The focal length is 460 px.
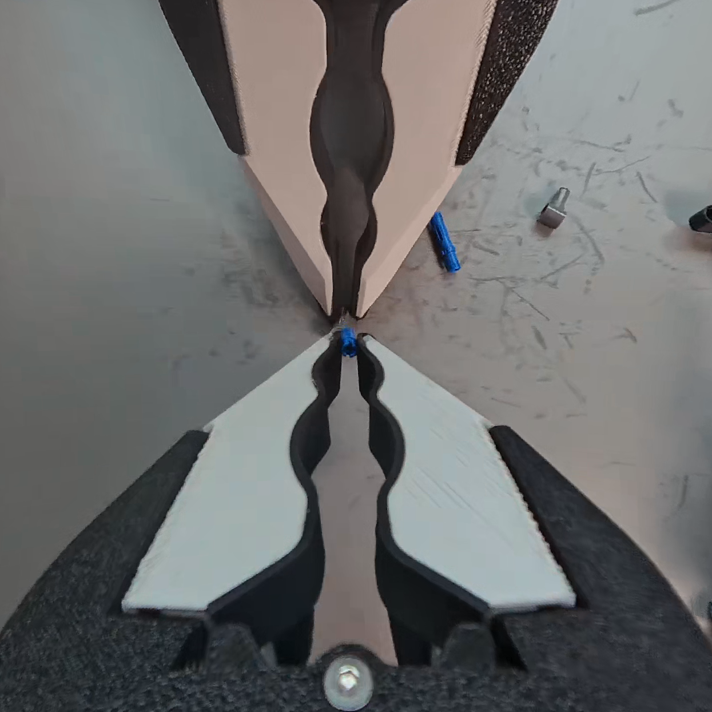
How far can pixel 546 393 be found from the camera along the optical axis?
0.600 ft

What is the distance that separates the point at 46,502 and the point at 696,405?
0.255m

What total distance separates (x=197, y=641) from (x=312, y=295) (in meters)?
0.137

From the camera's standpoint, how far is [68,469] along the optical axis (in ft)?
0.549

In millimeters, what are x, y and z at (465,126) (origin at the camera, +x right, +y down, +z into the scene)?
(29, -60, 126)

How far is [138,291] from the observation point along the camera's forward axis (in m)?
0.176

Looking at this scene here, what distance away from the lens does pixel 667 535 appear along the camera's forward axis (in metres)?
0.181

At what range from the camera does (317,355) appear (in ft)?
0.397

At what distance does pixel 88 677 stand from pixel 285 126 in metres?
0.124

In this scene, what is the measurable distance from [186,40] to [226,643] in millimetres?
127

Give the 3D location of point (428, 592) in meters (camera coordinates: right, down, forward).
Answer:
(0.011, 0.035, 0.066)

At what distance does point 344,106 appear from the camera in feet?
0.618

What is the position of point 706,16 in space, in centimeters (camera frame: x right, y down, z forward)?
(14.6, -14.0, 20.3)

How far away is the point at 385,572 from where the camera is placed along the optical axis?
72 mm

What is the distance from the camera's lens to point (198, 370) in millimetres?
174

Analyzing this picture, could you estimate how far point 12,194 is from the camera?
17.6cm
